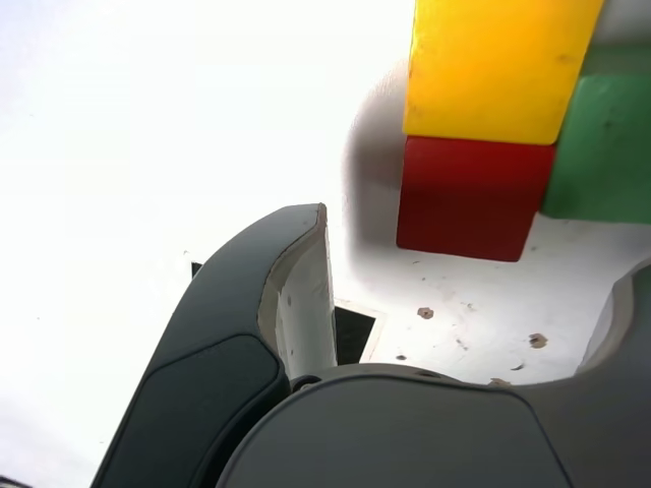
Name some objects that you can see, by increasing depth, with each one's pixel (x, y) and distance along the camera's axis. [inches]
- yellow block: [492, 70], 3.8 in
- green block: [601, 171], 4.2 in
- red block: [471, 198], 4.7 in

